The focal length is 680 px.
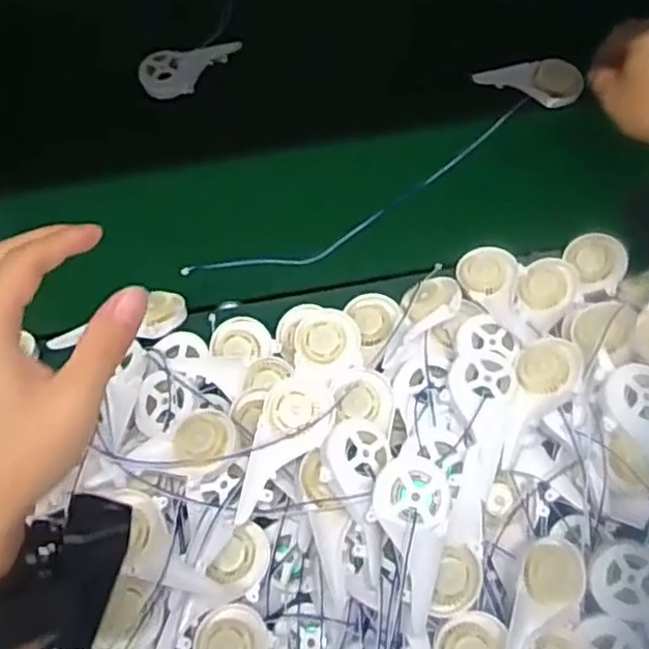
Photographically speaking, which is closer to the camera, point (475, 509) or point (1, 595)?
point (1, 595)

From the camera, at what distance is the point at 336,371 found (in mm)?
458

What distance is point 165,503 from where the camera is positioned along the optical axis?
42.8 centimetres

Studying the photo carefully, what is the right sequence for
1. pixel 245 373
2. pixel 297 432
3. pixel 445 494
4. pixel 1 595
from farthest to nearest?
pixel 245 373
pixel 297 432
pixel 445 494
pixel 1 595

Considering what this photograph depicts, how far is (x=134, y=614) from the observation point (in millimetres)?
411

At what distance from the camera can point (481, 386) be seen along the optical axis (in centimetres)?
42.7

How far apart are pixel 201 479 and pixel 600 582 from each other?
244 millimetres

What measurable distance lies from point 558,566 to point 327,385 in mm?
175

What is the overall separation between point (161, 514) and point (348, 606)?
0.407 ft

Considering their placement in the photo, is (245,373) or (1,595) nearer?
(1,595)

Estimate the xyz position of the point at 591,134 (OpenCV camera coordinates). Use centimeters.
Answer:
(22.5, -16.0, 56.1)

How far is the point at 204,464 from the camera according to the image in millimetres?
428

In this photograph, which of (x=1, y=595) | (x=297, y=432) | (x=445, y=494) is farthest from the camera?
(x=297, y=432)

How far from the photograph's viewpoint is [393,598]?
40.3cm

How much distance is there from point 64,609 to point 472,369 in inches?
10.24

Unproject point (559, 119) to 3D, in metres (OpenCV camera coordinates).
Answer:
(0.201, -0.175, 0.569)

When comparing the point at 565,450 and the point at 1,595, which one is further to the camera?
the point at 565,450

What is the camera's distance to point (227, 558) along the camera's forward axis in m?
0.428

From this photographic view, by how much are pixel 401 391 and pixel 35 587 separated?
23.6 centimetres

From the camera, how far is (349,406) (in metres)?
0.446

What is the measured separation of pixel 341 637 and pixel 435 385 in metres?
0.160

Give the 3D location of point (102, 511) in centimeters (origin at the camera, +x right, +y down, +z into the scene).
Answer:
(-10.4, 8.8, 33.2)

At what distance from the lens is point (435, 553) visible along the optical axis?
389 mm
